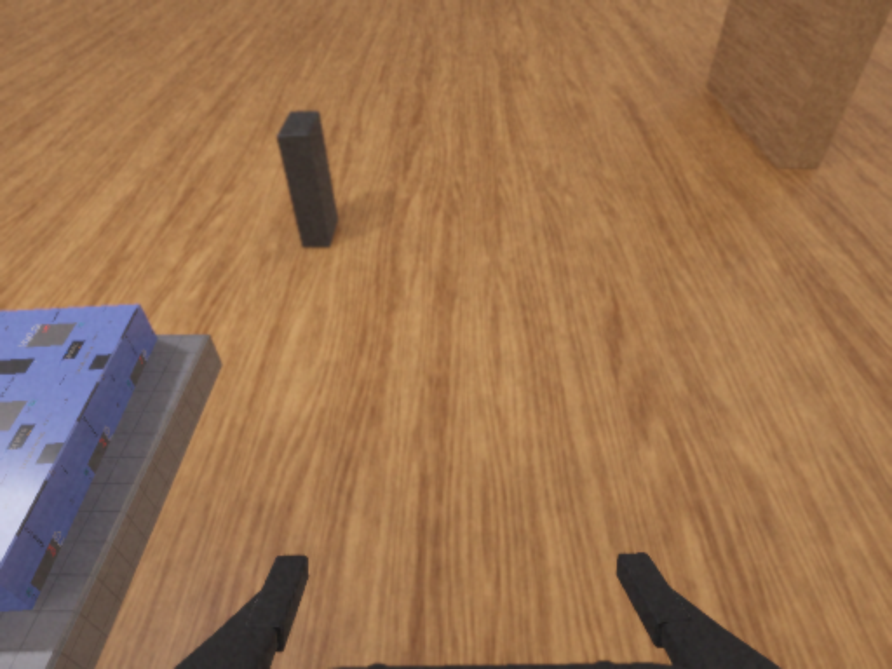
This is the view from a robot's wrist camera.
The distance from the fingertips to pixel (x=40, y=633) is 0.180 meters.
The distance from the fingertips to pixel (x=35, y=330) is 0.277 meters.
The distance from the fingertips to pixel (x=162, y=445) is 0.201 meters.
